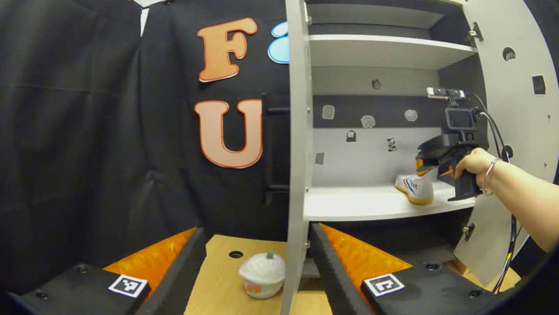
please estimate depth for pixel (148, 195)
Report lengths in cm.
Depth: 88.1 cm.
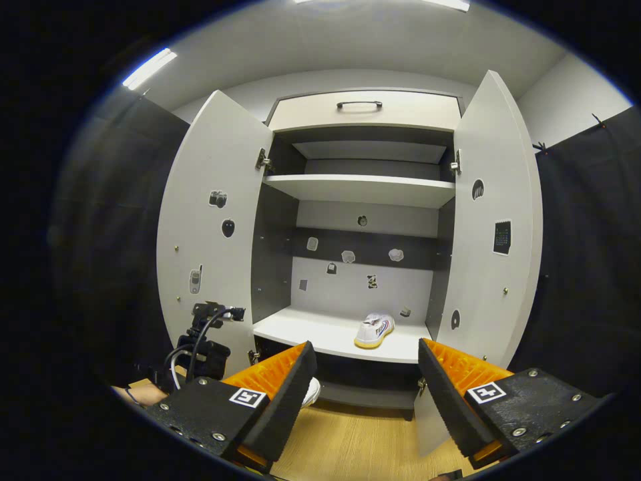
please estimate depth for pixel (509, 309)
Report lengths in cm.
Depth: 14.1 cm.
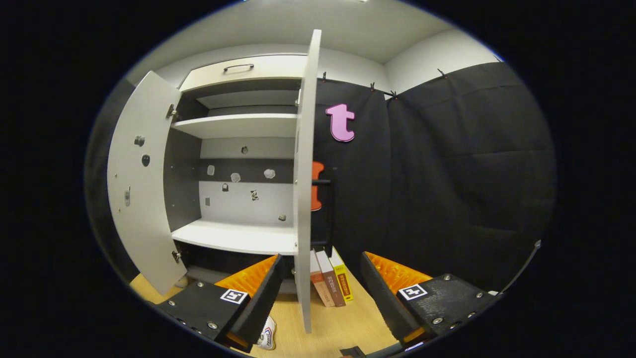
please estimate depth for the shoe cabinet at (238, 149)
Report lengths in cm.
Depth: 67.8 cm.
